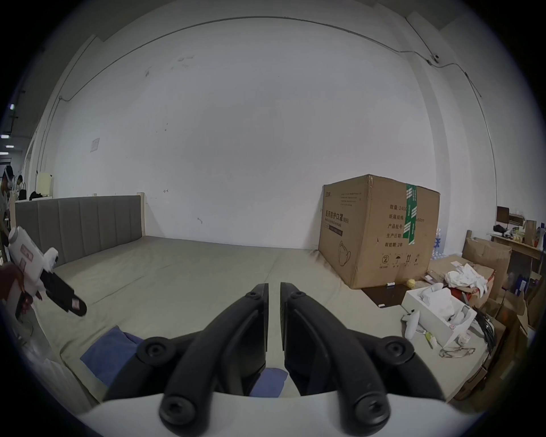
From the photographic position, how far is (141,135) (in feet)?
3.493

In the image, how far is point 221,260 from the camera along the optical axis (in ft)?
2.799

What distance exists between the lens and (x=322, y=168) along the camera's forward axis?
3.708ft

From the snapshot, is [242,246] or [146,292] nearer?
[146,292]

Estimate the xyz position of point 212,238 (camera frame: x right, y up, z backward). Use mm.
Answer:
(-469, -155, -1188)

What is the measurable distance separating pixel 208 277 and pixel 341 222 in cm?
71.1

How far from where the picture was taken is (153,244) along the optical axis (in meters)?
0.961

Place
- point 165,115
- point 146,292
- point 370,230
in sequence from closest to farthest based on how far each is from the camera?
1. point 146,292
2. point 370,230
3. point 165,115

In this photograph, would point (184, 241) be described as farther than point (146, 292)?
Yes

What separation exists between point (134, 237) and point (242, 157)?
1.098m

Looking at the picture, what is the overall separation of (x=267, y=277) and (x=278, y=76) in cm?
150.4

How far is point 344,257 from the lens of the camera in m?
0.733

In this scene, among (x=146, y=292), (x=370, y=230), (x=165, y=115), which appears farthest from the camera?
(x=165, y=115)

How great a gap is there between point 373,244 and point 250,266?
600 millimetres

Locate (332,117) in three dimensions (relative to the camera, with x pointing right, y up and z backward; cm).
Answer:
(47.5, 81.0, -107.2)

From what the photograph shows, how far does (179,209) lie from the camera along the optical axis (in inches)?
45.56

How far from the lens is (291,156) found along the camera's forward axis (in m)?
1.119

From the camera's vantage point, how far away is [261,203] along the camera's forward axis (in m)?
1.162

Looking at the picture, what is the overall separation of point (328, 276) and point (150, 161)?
161.0cm

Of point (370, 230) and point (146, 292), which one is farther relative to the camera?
point (370, 230)

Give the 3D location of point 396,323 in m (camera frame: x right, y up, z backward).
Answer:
(0.403, -0.343, -0.350)

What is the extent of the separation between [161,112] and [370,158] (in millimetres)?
1898

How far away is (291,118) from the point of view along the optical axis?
1078 millimetres
